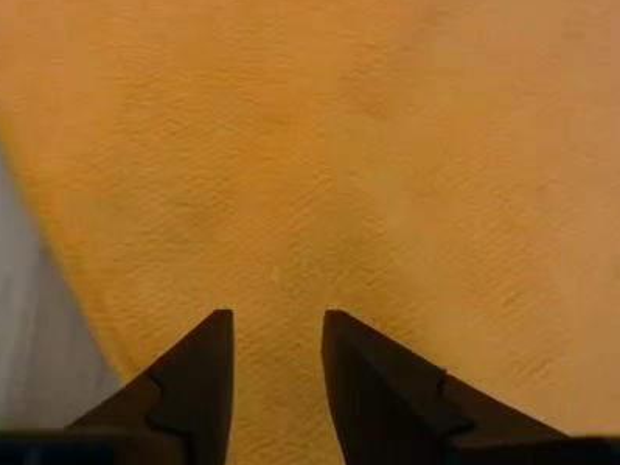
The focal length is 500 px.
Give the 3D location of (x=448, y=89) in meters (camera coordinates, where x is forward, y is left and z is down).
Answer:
(0.144, -0.037, -0.039)

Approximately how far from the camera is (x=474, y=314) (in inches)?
5.10

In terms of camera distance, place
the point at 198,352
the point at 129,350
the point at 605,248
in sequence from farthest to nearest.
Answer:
the point at 605,248
the point at 129,350
the point at 198,352

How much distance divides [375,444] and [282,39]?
10.8 cm

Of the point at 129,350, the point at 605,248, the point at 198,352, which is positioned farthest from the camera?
the point at 605,248

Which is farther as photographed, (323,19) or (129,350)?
(323,19)

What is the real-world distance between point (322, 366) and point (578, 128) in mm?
94

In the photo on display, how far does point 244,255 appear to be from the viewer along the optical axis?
0.13 meters

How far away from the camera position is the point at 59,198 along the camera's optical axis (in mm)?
124

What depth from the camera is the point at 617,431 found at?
0.417 feet

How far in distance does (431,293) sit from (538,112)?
0.06 meters

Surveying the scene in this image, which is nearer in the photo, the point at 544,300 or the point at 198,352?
the point at 198,352

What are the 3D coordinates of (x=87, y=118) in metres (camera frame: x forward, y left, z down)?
(0.131, 0.060, -0.031)

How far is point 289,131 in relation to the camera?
136mm

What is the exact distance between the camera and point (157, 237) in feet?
0.41

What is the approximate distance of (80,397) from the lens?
0.11m

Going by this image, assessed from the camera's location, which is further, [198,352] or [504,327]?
[504,327]

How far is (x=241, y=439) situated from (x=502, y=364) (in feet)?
0.21

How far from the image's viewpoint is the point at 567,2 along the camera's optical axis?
0.508 ft

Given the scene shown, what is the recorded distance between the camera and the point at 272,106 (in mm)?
137

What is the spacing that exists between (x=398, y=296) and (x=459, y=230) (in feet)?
0.08

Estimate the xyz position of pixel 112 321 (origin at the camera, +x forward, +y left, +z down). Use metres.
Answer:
(0.119, 0.049, 0.022)

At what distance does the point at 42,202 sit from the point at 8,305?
0.03 meters
